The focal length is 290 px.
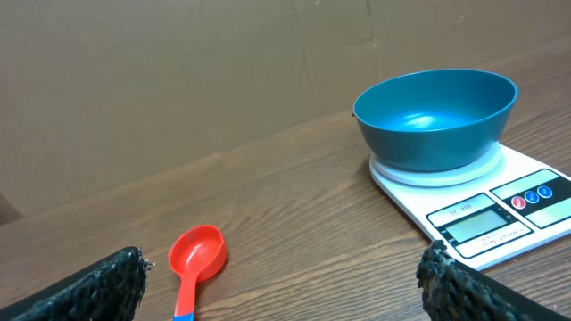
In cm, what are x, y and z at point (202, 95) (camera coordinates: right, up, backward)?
(-16.4, 12.8, -56.8)

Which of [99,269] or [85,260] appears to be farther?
[85,260]

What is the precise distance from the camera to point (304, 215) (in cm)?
36.9

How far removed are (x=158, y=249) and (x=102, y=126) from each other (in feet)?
1.020

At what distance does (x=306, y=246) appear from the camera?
324mm

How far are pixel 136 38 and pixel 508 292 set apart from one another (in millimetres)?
593

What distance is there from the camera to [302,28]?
0.547 m

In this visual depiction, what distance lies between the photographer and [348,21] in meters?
0.557

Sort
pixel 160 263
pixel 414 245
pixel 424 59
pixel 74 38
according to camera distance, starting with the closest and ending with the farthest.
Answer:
pixel 414 245
pixel 160 263
pixel 74 38
pixel 424 59

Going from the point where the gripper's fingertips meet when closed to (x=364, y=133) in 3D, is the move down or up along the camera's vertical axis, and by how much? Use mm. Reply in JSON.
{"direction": "up", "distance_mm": 66}

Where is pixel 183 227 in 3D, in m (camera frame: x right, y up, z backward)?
(-0.150, -0.097, -0.419)

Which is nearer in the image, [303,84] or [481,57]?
[303,84]

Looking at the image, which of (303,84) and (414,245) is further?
(303,84)

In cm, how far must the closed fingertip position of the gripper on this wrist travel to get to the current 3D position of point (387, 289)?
20.1

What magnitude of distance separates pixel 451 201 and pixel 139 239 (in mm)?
412

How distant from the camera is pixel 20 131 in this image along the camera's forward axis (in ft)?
1.758

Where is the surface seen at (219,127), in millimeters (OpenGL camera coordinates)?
(-139, 69, -602)

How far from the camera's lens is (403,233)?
0.304 m

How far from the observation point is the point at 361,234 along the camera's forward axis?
1.039 ft

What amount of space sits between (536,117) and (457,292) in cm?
46.6

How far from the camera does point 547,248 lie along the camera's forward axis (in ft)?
0.812

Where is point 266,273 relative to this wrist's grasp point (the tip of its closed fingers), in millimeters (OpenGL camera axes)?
(-21, -86, -213)

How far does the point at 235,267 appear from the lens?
0.326 m

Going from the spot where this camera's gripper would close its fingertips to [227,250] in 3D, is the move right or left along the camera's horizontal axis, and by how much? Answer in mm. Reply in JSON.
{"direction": "left", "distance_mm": 71}

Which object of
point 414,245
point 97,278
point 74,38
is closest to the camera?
point 97,278

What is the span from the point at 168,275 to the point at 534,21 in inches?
34.11

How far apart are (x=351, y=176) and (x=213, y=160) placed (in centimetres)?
30.2
